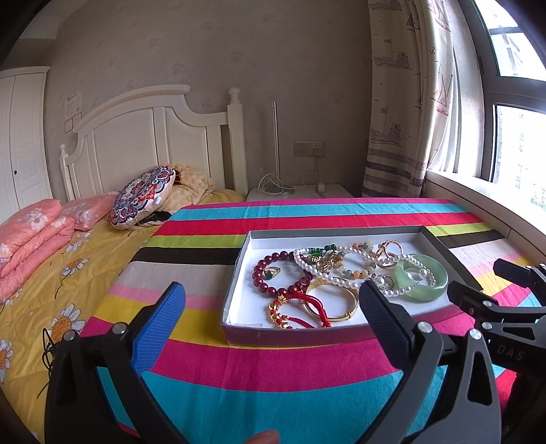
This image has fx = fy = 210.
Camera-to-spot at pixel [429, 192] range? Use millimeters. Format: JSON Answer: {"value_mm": 618}
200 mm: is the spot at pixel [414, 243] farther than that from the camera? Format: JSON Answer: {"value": true}
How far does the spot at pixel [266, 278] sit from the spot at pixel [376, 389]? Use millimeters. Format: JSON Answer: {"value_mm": 179}
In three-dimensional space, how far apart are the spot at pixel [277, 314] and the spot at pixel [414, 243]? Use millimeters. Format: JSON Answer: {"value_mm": 262}
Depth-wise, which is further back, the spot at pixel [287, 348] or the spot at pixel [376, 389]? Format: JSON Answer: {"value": "spot at pixel [287, 348]"}
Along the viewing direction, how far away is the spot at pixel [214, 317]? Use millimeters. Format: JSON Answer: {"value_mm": 205}
